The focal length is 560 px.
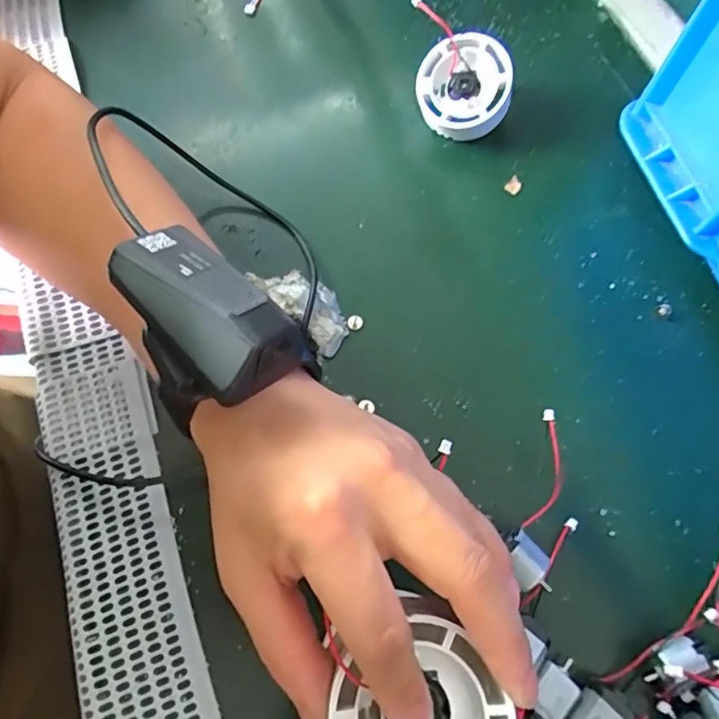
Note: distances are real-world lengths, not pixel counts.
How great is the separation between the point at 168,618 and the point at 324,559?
13.4cm

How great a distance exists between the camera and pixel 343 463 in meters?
0.170

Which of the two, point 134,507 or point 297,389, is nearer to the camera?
point 297,389

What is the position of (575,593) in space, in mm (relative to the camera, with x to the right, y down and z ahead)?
(97, 104, 264)

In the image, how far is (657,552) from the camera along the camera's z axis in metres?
0.273

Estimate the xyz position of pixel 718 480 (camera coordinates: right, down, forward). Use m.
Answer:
(0.172, 0.057, 0.281)

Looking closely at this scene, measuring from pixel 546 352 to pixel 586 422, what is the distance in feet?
0.137

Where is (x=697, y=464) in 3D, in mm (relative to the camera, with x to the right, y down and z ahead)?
(164, 51, 285)

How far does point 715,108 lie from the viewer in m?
0.272

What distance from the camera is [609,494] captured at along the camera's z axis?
279 mm

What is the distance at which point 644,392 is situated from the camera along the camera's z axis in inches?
11.69

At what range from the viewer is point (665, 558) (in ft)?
0.891

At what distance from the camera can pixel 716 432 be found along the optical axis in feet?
0.950

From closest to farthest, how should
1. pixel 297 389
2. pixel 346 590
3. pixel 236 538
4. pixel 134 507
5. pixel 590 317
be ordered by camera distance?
pixel 346 590
pixel 236 538
pixel 297 389
pixel 134 507
pixel 590 317

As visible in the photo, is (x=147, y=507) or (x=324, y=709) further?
(x=147, y=507)

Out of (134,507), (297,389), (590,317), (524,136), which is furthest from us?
(524,136)

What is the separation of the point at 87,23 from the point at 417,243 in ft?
1.080

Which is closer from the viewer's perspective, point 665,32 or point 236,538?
point 236,538

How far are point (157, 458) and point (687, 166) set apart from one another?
1.022ft

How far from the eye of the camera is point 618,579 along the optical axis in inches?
10.54

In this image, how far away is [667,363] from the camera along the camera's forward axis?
0.304 m

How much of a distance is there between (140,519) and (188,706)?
0.079 m

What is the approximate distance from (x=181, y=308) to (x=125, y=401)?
0.130 meters
